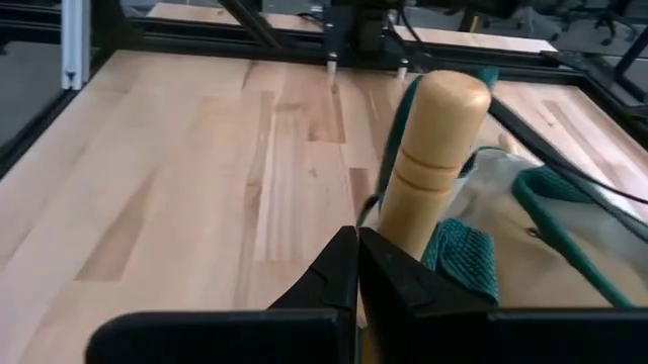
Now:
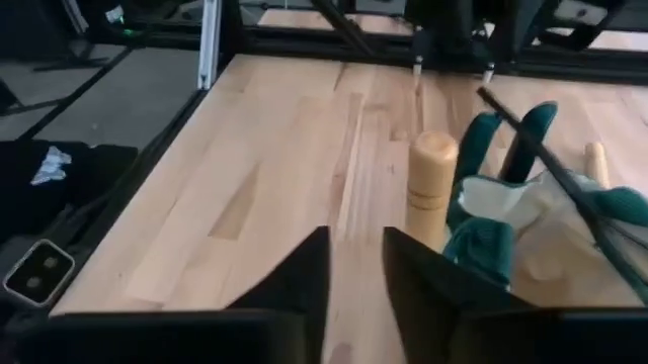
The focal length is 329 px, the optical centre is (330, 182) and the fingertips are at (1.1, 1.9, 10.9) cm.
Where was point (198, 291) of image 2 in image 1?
[55, 360]
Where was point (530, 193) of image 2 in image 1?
[467, 181]
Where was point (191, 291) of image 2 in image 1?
[44, 362]
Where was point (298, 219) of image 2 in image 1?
[205, 239]
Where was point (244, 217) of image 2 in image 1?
[131, 246]
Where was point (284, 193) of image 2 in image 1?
[185, 209]
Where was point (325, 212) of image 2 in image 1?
[239, 228]
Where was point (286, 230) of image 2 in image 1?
[191, 254]
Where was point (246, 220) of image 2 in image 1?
[133, 251]
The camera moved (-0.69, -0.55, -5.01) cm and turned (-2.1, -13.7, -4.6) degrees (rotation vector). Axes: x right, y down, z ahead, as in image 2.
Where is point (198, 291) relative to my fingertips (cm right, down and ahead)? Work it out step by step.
Match in image 1: (55, 360)
Lens distortion: small
Corrected for the turn = (55, 360) rotated by (2.1, 13.7, 4.6) degrees = (161, 304)
Parallax in x = 161 - 198 = -37 px
Pixels from centre = 161 - 330 = -169 px
Depth = (focal length · move right - pixels from centre · move ahead) / parallax = (329 · (-0.69) - (-169) · (-5.01)) / (-37) = (-227.01 - 846.69) / (-37) = -1073.7 / (-37) = 29.0 cm
Right of the camera ≈ -11.7 cm
Down from the camera ≈ 9.7 cm
Offset = (right, down, depth) - fingertips = (-11.7, 9.7, 29.0) - (1.1, 1.9, 10.9) = (-12.8, 7.8, 18.1) cm
Would closing now pinch that exact spot? no
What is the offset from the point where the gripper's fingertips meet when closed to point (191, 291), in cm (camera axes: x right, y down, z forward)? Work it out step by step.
Match in image 1: (44, 362)
Lens distortion: small
Corrected for the turn = (44, 362) rotated by (2.1, 13.7, 4.6) degrees = (153, 304)
Parallax in x = 153 - 191 = -38 px
Pixels from centre = 153 - 330 = -177 px
Depth = (focal length · move right - pixels from centre · move ahead) / parallax = (329 · (-0.69) - (-177) · (-5.01)) / (-38) = (-227.01 - 886.77) / (-38) = -1113.78 / (-38) = 29.3 cm
Right of the camera = (x - centre x) · depth / focal length = (191 - 330) · 29.3 / 329 = -12.4 cm
Down from the camera = (y - centre y) · depth / focal length = (291 - 182) · 29.3 / 329 = 9.7 cm
Offset = (right, down, depth) - fingertips = (-12.4, 9.7, 29.3) - (1.1, 1.9, 10.9) = (-13.5, 7.8, 18.4) cm
Would closing now pinch that exact spot? no
